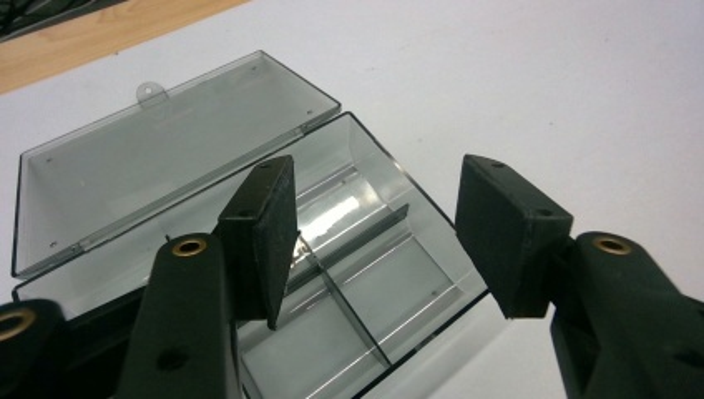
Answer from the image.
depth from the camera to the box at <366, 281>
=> 20.7 centimetres
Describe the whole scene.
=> Two black gripper fingers reach in over an open, see-through plastic box with dividers inside. The box rests on a white surface with its lid folded back. A light brown, wood-like surface shows in the top left corner.
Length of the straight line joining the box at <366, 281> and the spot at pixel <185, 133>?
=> 16.6 centimetres
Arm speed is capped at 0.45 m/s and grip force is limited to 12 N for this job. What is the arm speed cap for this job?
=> 0.45 m/s
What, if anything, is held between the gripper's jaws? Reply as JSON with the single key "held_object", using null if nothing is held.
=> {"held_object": null}
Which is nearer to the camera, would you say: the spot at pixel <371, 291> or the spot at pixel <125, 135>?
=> the spot at pixel <371, 291>
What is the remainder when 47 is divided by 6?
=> The remainder is 5
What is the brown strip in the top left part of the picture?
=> It is a light brown surface with a wood-like look.
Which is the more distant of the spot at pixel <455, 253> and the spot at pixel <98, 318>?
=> the spot at pixel <455, 253>
